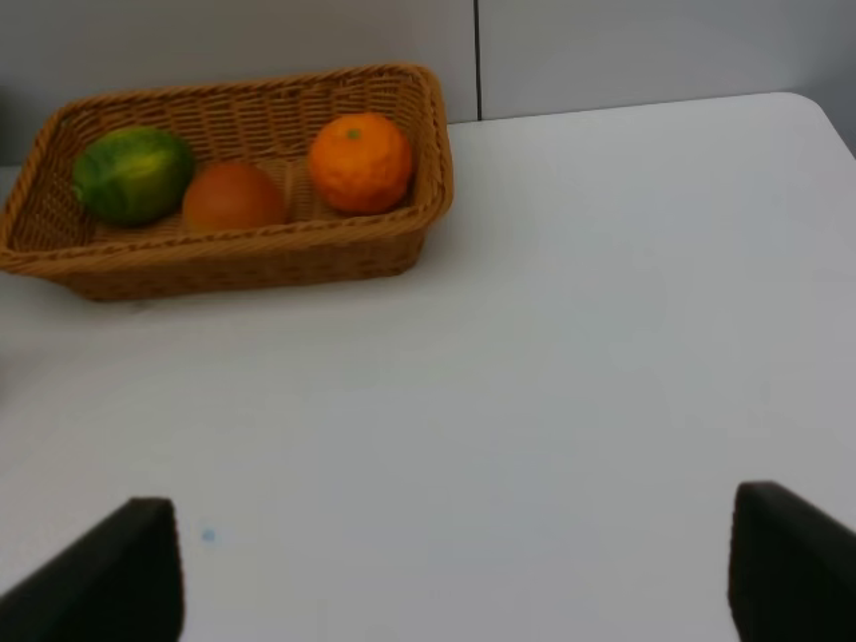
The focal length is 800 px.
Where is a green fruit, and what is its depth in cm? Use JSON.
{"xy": [135, 173], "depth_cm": 57.0}
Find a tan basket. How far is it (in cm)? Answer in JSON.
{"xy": [262, 123], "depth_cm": 65.8}
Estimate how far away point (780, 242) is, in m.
0.567
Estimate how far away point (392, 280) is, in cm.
57.2
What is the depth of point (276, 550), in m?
0.427
